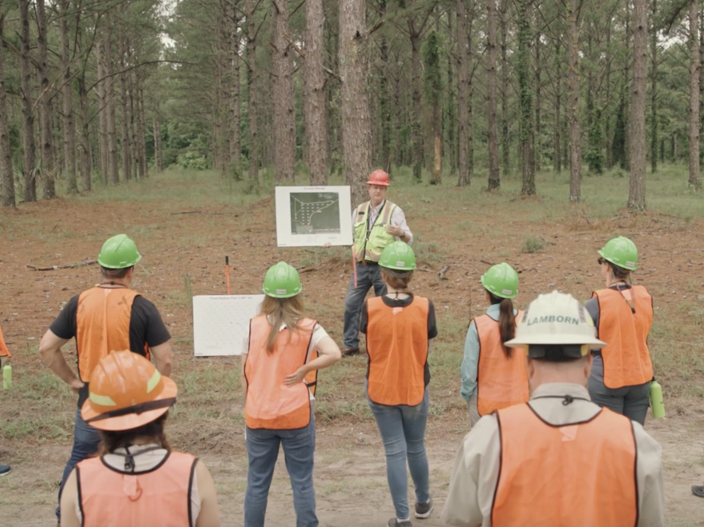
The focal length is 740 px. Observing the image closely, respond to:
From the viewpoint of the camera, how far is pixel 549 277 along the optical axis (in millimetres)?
12296

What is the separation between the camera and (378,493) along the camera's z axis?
5554 millimetres

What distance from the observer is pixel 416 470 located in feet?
16.2

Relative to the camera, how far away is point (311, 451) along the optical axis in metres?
4.31

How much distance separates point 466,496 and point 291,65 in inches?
1094

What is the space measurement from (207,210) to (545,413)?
865 inches

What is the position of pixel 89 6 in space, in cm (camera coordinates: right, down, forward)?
(-971, -952, 2749)

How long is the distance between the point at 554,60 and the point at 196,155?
47.3 meters

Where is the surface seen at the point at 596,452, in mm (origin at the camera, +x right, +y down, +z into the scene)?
(705, 545, 2113)

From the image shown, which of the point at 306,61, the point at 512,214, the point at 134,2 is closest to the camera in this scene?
the point at 306,61

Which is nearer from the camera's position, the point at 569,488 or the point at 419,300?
the point at 569,488

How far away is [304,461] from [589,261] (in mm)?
10261

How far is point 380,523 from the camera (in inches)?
197

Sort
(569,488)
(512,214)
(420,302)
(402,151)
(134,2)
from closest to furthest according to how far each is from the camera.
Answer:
(569,488) → (420,302) → (512,214) → (134,2) → (402,151)

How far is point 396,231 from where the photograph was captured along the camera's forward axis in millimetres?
7561

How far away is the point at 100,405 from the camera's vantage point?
2408 mm

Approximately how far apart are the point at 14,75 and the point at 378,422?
98.6ft

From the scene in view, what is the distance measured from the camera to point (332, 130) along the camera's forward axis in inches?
2027

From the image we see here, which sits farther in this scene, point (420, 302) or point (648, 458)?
point (420, 302)

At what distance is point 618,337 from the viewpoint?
4.81 meters

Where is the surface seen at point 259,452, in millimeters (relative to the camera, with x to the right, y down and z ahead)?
(-530, 1090, 4265)

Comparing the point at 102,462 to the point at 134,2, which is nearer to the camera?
the point at 102,462

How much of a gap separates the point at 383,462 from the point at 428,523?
126 cm
